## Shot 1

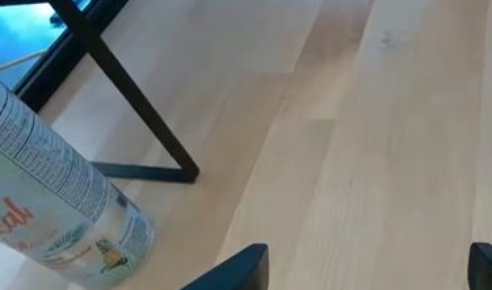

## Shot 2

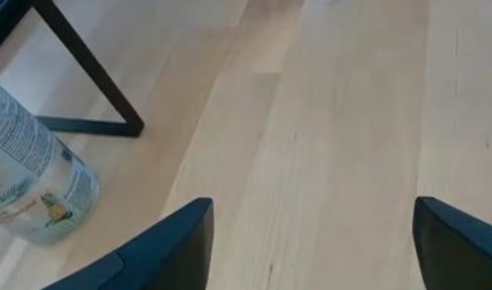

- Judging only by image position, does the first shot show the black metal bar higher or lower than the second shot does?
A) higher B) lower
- B
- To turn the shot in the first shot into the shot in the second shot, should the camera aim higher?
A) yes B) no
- B
